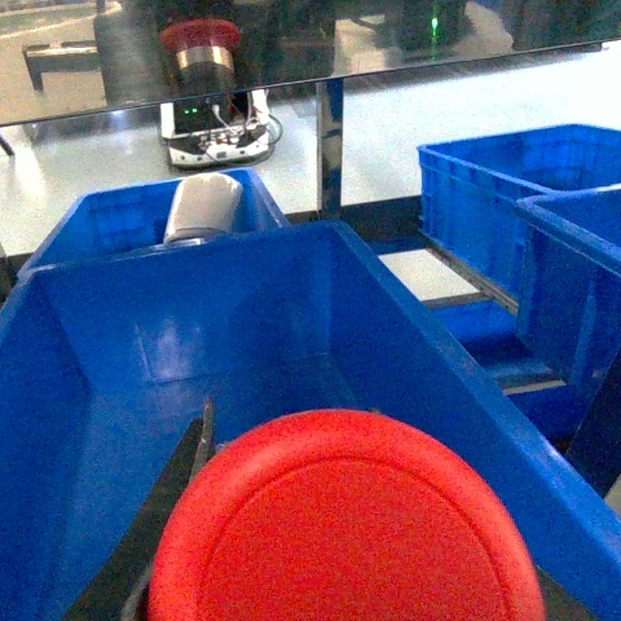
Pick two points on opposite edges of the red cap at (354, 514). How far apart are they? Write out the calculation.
Actual span: about 4.0 cm
Endpoints: (171, 514), (509, 514)
Span in pixels = 509 - 171 = 338 px
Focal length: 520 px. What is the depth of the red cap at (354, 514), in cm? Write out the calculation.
Depth = focal length * actual span / span in pixels = 520 * 4.0 / 338 = 6.2 cm
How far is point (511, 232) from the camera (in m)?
0.71
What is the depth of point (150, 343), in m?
0.62
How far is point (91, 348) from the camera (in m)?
0.61
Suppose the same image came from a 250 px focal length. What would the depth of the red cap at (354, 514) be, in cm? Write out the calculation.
Depth = focal length * actual span / span in pixels = 250 * 4.0 / 338 = 3.0 cm
